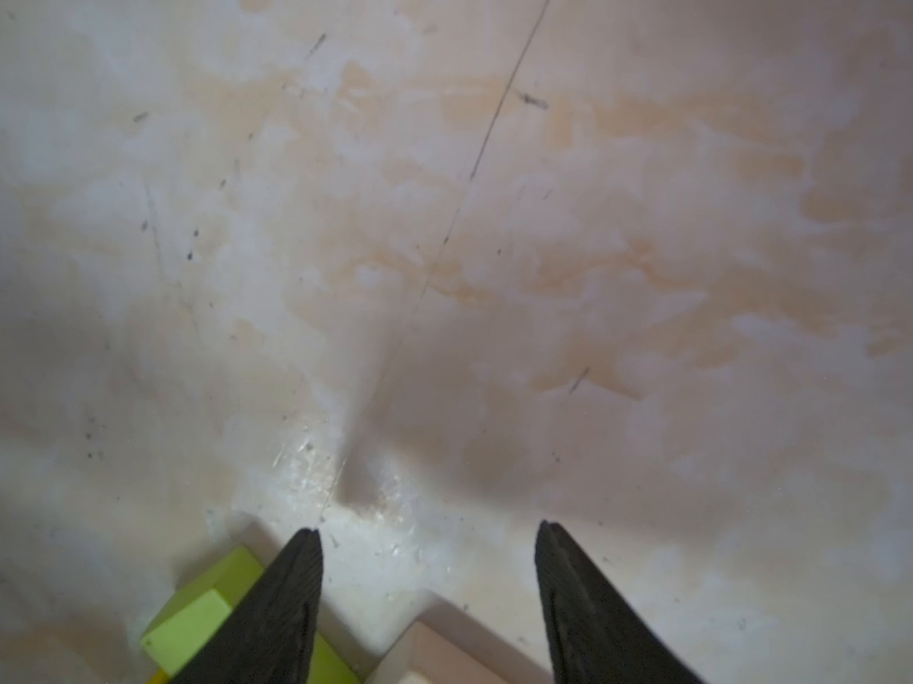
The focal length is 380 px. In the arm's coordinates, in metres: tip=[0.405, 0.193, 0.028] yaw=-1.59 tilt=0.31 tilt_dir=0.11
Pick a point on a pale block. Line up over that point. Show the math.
Pale block: at (426, 658)
Spot straight below the gripper: (431, 510)
Offset right in the picture ≈ -0.001 m
Offset up in the picture ≈ -0.036 m
Picture right, in the arm's axes = (cos(yaw), sin(yaw)) = (cos(-1.59), sin(-1.59)) = (-0.019, -1.000)
Picture up, in the arm's axes = (-sin(yaw), cos(yaw)) = (1.000, -0.019)
Move = offset right × picture right + offset up × picture up = -0.001 × (-0.019, -1.000) + (-0.036) × (1.000, -0.019) = (-0.036, 0.002) m
New position = tip + move = (0.405, 0.193) + (-0.036, 0.002) = (0.369, 0.195) m
Distance to move = √((-0.036)² + 0.002²) = 0.036 m
Lined up before moving (within 0.02 m)? 0.036 ≥ 0.02, so no
